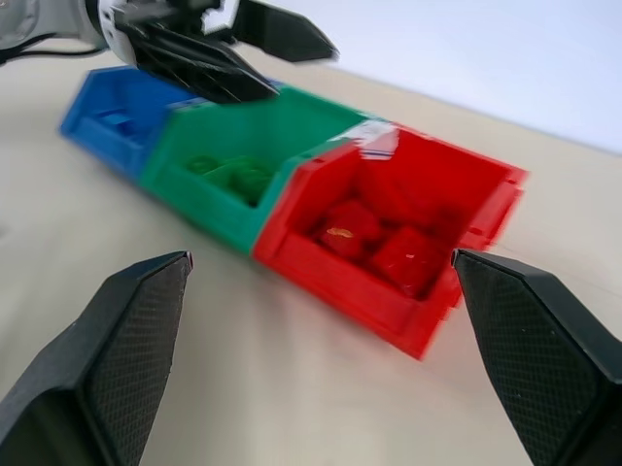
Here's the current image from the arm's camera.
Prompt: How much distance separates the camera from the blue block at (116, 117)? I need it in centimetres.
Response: The blue block at (116, 117) sits about 36.4cm away.

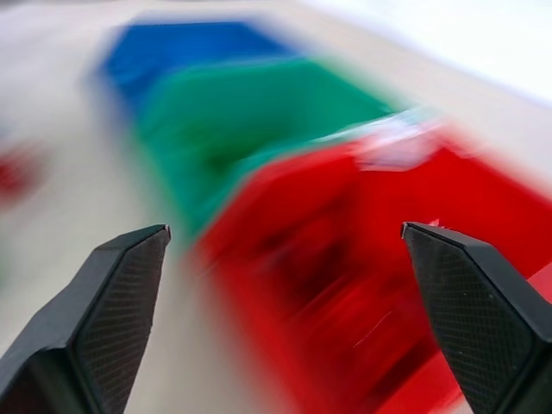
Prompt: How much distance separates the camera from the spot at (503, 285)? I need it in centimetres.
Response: The spot at (503, 285) sits about 6.4cm away.

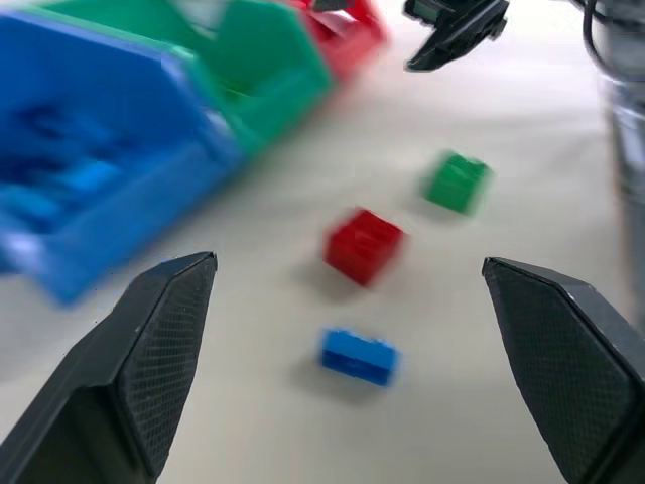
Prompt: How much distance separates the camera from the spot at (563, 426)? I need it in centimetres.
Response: The spot at (563, 426) sits about 6.9cm away.

